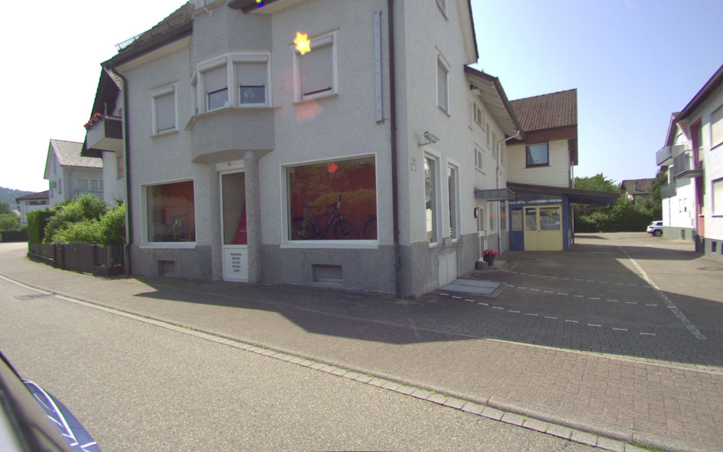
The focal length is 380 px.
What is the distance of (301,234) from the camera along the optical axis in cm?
940

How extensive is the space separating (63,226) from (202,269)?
1235cm

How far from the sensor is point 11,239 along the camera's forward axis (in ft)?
198

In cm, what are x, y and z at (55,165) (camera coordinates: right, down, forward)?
(-3009, -576, 3766)

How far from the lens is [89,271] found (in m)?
13.1

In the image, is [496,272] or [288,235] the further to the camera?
[496,272]

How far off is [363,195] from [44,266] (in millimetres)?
16900

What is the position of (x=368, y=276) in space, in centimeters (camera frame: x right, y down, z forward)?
(27, 104, 778)

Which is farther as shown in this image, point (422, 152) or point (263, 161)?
point (263, 161)

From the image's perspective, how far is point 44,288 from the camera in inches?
430

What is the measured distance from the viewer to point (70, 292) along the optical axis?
384 inches

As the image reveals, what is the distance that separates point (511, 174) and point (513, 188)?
947 millimetres

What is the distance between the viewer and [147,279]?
11.5 m

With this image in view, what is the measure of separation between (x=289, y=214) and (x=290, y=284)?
1.62 meters

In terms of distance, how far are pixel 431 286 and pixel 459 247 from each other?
8.84ft

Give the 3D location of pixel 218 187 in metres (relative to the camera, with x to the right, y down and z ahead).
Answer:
(-3.56, -0.94, 9.76)

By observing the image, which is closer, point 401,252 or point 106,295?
point 401,252

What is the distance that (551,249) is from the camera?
19816 mm

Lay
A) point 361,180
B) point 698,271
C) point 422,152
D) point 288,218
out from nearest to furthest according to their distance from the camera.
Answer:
point 422,152, point 288,218, point 361,180, point 698,271

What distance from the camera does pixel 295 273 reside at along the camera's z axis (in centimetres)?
870

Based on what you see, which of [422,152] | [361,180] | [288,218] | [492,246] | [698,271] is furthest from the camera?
[492,246]

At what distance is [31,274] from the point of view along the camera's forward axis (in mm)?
14458

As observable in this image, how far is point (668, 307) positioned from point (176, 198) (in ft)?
43.1
